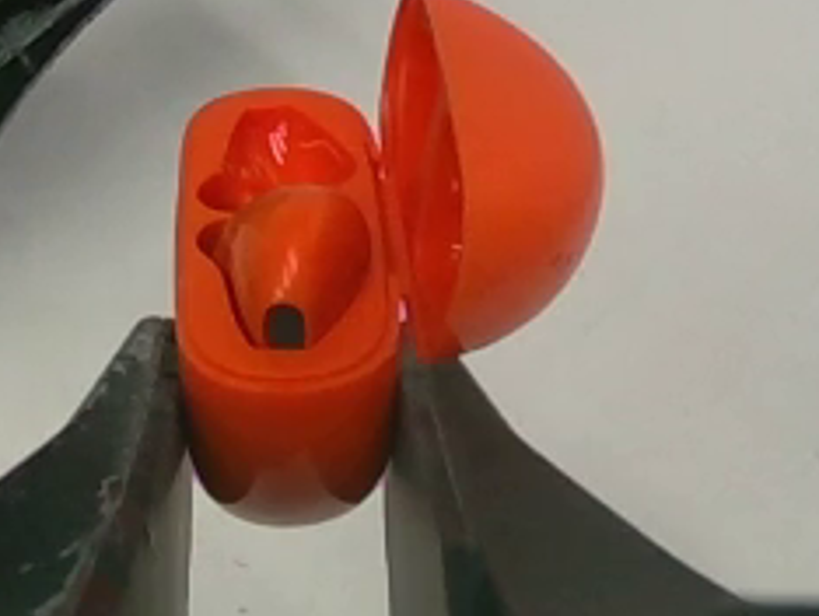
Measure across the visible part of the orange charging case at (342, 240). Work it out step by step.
True size ~ 4.5 cm
Edge pixels: (187, 405), (529, 44)
Size in pixels = sqrt((529 - 187)**2 + (405 - 44)**2) = 497 px
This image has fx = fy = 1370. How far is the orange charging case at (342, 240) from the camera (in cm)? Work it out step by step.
Distance = focal length * true size / size in pixels = 1370 * 4.5 / 497 = 12.4 cm
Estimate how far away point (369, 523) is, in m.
0.338
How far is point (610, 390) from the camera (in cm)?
36.8
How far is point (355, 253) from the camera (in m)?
0.124
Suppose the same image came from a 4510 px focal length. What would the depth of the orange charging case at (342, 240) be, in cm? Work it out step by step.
Distance = focal length * true size / size in pixels = 4510 * 4.5 / 497 = 40.8 cm
